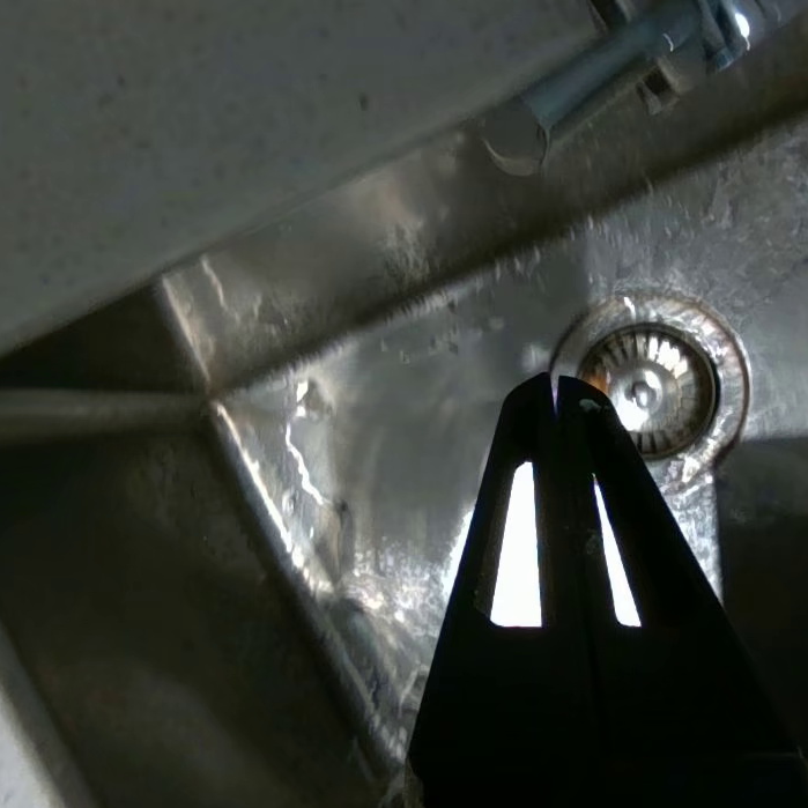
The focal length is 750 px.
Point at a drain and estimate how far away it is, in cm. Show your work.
Location: (646, 348)
Edges: (598, 305), (730, 443)
Span in pixels = sqrt((730 - 598)^2 + (443 - 305)^2) = 191 px
Physical span ≈ 10.9 cm
Depth = focal length * physical span / span in pixels = 750 * 10.9 / 191 = 42.8 cm
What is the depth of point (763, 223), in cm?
41.8
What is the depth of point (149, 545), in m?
0.34
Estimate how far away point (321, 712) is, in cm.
41.9
